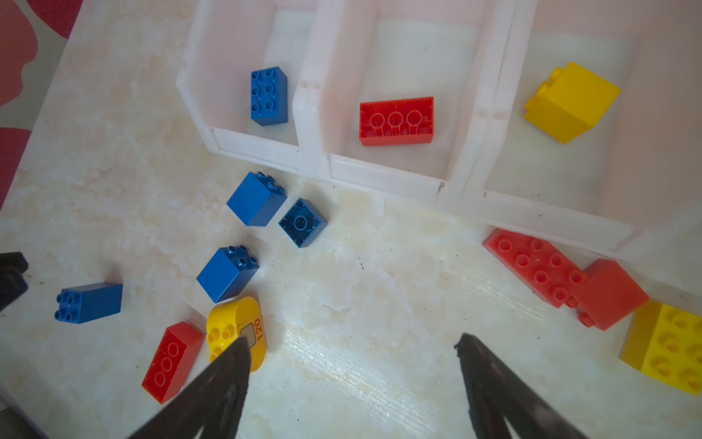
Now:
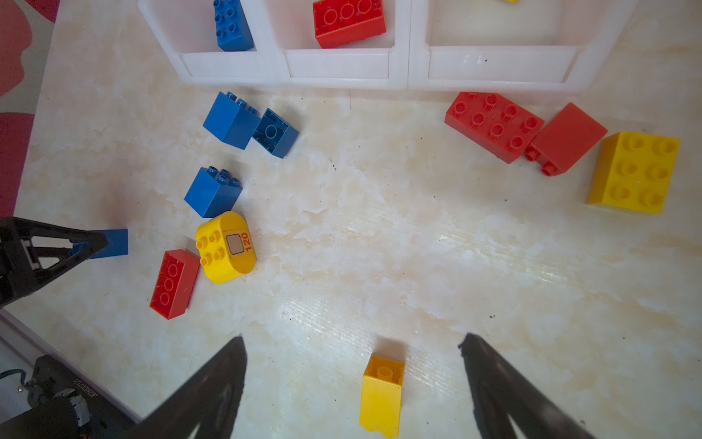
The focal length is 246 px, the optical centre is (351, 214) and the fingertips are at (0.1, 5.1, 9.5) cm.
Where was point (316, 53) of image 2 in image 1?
[363, 165]
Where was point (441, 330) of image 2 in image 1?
out of view
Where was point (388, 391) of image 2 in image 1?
out of view
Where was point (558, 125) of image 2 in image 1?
[600, 282]
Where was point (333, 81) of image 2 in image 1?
[375, 191]
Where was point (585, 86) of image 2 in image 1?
[637, 258]
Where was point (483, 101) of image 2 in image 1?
[528, 245]
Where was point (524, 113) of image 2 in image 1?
[569, 265]
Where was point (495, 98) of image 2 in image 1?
[541, 244]
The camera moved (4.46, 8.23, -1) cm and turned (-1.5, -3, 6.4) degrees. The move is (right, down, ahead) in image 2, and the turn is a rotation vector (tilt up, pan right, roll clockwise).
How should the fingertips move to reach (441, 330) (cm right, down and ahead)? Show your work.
Match in image 1: out of view, so can't triangulate
Depth by eye ≈ 21.5 cm
Right of the camera ≈ 7.8 cm
Down from the camera ≈ 9.5 cm
Offset = (right, down, depth) − fingertips = (7.8, 9.5, 21.5) − (0.1, 5.1, 9.5) = (7.7, 4.4, 12.0) cm
Between the fingers? no
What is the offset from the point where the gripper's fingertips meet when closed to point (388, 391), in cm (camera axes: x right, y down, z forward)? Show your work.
Match in image 1: out of view, so can't triangulate
Depth by eye ≈ 19.4 cm
Right of the camera ≈ 2.9 cm
Down from the camera ≈ 13.1 cm
Offset = (right, down, depth) − fingertips = (2.9, 13.1, 19.4) − (0.1, 5.1, 9.5) = (2.8, 8.0, 9.9) cm
Between the fingers? no
